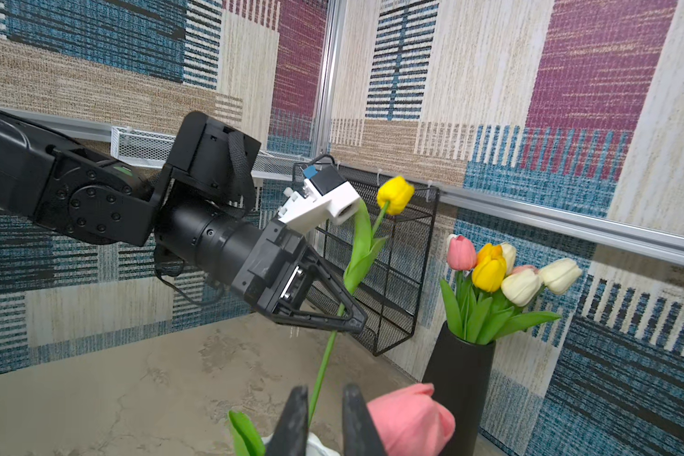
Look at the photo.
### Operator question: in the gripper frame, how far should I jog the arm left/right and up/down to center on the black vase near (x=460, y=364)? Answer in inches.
Move 7.3 in right and 9.9 in down.

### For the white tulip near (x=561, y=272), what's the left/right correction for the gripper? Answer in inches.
Should be 11.0 in right.

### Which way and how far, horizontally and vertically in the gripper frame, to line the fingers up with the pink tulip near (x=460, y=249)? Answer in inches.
Move 7.2 in right and 4.8 in down.

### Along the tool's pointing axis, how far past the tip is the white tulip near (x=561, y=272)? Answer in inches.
9.3 in forward.

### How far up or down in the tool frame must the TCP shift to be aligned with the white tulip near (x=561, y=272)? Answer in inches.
Go 4.6 in down.

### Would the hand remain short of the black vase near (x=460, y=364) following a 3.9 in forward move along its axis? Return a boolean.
true

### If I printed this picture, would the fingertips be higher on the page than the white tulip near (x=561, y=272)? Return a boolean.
False.

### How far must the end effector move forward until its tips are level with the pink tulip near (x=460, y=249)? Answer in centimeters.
Roughly 29.5 cm.

